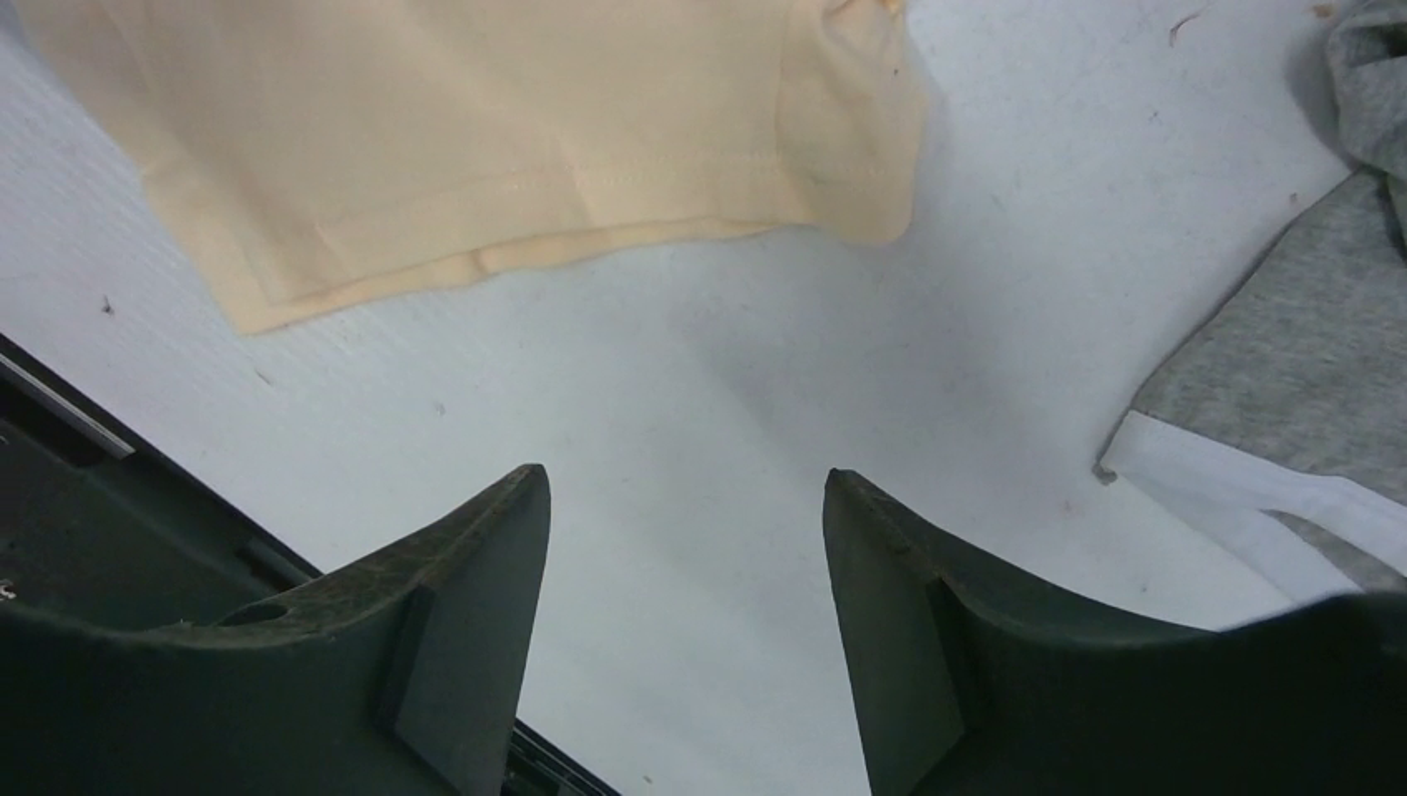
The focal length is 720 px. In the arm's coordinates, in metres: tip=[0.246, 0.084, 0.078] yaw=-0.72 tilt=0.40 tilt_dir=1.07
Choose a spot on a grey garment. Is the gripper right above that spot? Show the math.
Grey garment: pixel (1281, 382)
Going straight down, the gripper lands at: (708, 347)
Offset right in the image ≈ 0.158 m
Offset up in the image ≈ 0.000 m
Image right, in the arm's axes = (cos(yaw), sin(yaw)) = (cos(-0.72), sin(-0.72)) = (0.752, -0.659)
Image up, in the arm's axes = (-sin(yaw), cos(yaw)) = (0.659, 0.752)
Move = offset right × image right + offset up × image up = 0.158 × (0.752, -0.659) + 0.000 × (0.659, 0.752) = (0.119, -0.104) m
Target = tip + move = (0.246, 0.084) + (0.119, -0.104) = (0.365, -0.020) m
Distance to move = √(0.119² + (-0.104)²) = 0.158 m
Lined up (within 0.02 m)? 0.158 ≥ 0.02, so no
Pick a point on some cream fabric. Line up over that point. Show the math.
Cream fabric: pixel (389, 148)
Going straight down, the gripper lands at: (708, 347)
Offset right in the image ≈ -0.086 m
Offset up in the image ≈ 0.056 m
Image right, in the arm's axes = (cos(yaw), sin(yaw)) = (cos(-0.72), sin(-0.72)) = (0.752, -0.659)
Image up, in the arm's axes = (-sin(yaw), cos(yaw)) = (0.659, 0.752)
Move = offset right × image right + offset up × image up = -0.086 × (0.752, -0.659) + 0.056 × (0.659, 0.752) = (-0.028, 0.099) m
Target = tip + move = (0.246, 0.084) + (-0.028, 0.099) = (0.218, 0.183) m
Distance to move = √((-0.028)² + 0.099²) = 0.103 m
Lined up before moving (within 0.02 m)? 0.103 ≥ 0.02, so no
